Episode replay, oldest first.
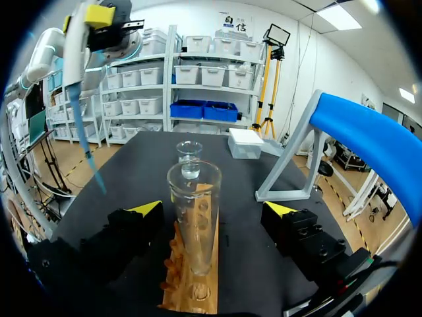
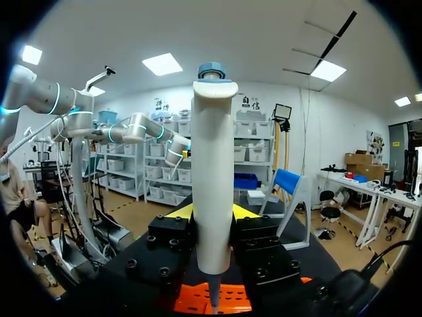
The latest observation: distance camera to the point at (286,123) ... 2.0 m
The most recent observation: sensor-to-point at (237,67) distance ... 2.2 m
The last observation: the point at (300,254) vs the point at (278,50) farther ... the point at (278,50)
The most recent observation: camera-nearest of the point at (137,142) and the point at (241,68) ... the point at (137,142)
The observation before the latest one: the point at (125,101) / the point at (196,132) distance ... 1.2 m
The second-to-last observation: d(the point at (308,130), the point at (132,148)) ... 0.6 m
